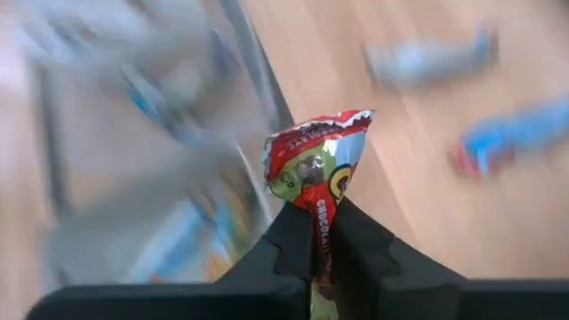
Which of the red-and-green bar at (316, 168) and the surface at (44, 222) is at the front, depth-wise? The red-and-green bar at (316, 168).
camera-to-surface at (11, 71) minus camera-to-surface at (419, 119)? 119 millimeters.
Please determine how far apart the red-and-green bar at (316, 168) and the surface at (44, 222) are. 413 millimeters.
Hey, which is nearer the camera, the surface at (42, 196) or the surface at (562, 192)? The surface at (562, 192).
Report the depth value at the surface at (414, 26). 362 millimeters.
